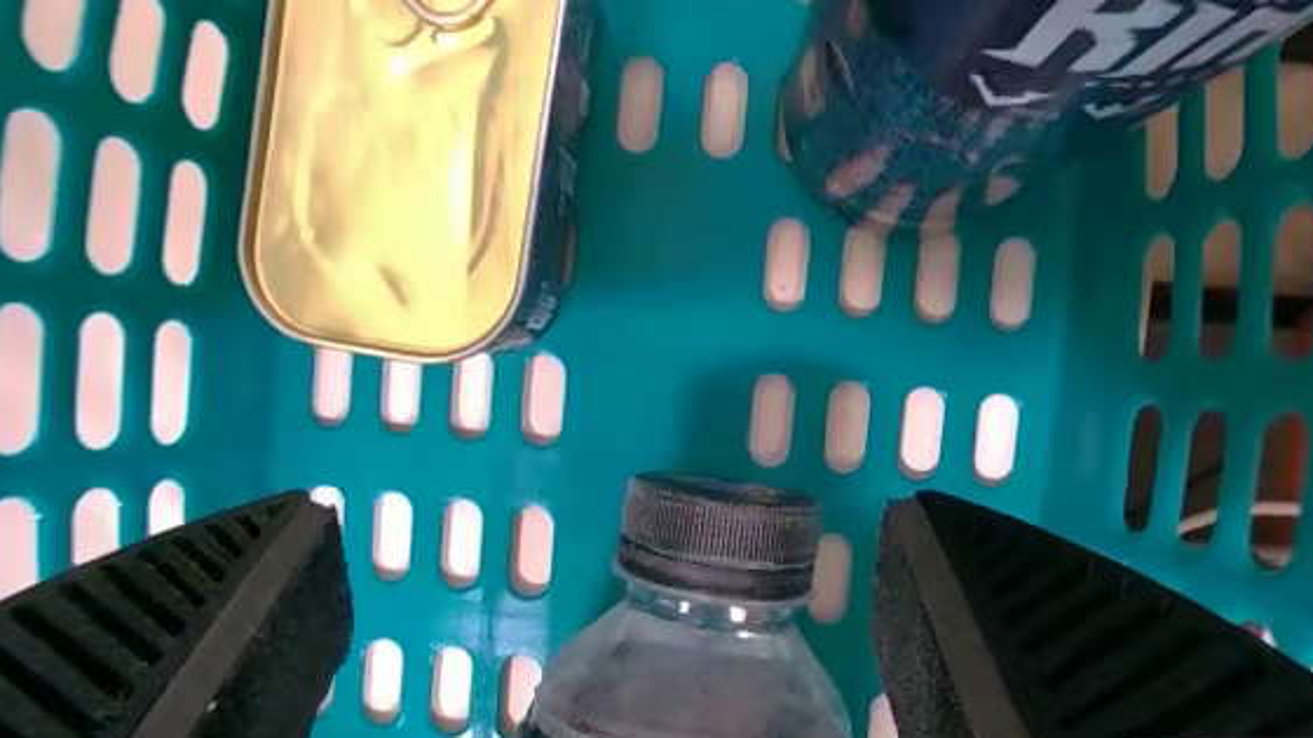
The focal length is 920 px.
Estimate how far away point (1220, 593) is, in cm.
15.7
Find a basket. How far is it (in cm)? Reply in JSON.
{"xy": [113, 397], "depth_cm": 17.8}
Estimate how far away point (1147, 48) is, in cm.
8.9
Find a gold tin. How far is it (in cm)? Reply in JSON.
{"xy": [430, 22], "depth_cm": 16.9}
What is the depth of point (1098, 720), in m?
0.079
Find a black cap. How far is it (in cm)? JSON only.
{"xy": [706, 537], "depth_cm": 17.0}
